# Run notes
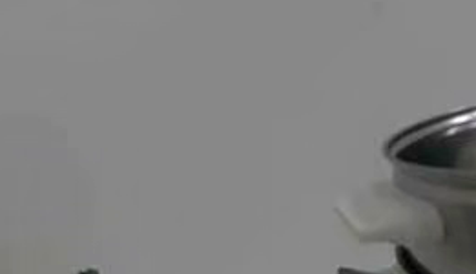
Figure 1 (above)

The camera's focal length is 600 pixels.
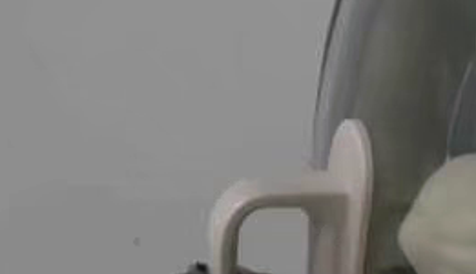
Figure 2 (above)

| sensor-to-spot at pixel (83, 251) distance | 49.5 centimeters. |
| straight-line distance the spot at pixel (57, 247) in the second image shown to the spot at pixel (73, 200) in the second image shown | 4.3 centimeters. |
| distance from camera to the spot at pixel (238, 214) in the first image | 70.4 centimeters. |
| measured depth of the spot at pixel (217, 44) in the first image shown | 67.6 centimeters. |
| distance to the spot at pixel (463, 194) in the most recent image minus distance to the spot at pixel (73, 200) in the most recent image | -23.9 centimeters. |
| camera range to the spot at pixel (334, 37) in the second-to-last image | 67.6 centimeters. |
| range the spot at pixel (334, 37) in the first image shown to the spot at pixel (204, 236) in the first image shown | 27.2 centimeters. |
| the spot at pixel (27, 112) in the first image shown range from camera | 68.5 centimeters. |
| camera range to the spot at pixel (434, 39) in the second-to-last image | 67.8 centimeters. |
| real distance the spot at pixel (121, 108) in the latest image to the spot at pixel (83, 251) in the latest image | 12.4 centimeters. |
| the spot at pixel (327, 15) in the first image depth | 67.3 centimeters. |
